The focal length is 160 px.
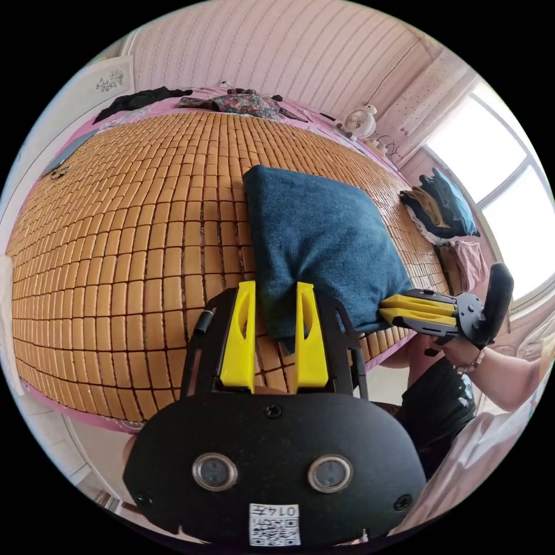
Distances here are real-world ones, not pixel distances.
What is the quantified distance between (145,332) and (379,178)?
0.981 meters

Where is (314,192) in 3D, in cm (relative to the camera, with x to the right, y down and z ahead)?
(5.6, -14.4, 23.3)

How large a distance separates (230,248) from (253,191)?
0.089m

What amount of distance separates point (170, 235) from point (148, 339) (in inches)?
5.36

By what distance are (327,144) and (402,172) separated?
150.4 cm

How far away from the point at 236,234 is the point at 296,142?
0.487 meters

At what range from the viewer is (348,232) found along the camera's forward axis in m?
0.219

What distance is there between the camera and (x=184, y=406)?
0.043 metres

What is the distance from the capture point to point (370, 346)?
0.233m

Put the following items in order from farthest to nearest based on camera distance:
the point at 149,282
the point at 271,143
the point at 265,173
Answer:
1. the point at 271,143
2. the point at 265,173
3. the point at 149,282

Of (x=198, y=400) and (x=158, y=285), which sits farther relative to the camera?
(x=158, y=285)

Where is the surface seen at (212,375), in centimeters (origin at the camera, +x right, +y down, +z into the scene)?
(-2.9, 4.0, 6.0)

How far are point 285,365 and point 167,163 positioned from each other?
0.425 meters

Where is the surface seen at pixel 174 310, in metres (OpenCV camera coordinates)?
(-0.120, 0.031, 0.161)

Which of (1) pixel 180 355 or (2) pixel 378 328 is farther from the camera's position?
(2) pixel 378 328

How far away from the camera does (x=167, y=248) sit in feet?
0.594

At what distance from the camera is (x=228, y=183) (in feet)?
0.853

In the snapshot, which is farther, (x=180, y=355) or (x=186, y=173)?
(x=186, y=173)

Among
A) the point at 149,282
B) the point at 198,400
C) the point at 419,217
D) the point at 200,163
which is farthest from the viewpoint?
the point at 419,217

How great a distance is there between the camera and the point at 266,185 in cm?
20.3

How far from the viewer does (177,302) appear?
0.542 ft

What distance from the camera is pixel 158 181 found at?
0.697 ft

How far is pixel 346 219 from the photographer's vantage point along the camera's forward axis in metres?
0.228
